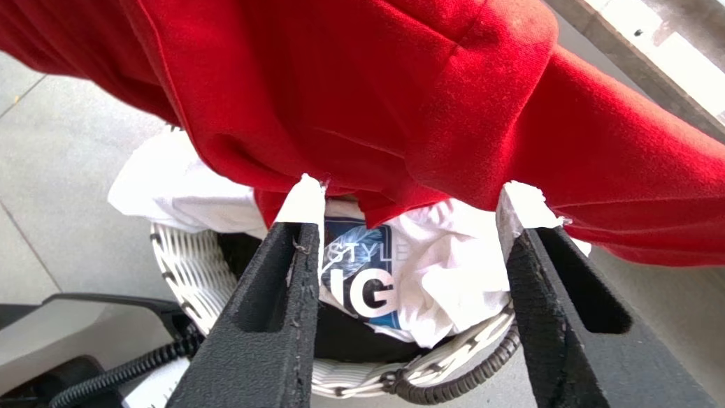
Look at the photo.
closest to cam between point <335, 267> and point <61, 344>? Measured from the camera, the closer of point <335, 267> and point <61, 344> is point <335, 267>.
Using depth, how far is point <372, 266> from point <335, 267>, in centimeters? The real-world distance between point <372, 266> and point <335, 267> is approximately 3.6 cm.
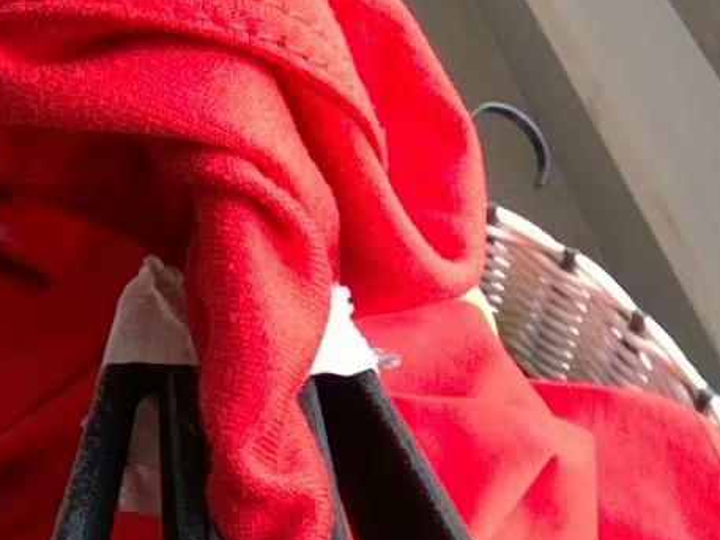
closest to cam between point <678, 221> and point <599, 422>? Measured from the camera, the closer of point <678, 221> and point <599, 422> is point <599, 422>.
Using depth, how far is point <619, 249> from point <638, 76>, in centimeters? The real-world distance between point <619, 249> and point <638, 76> is approximately 15.6 cm.
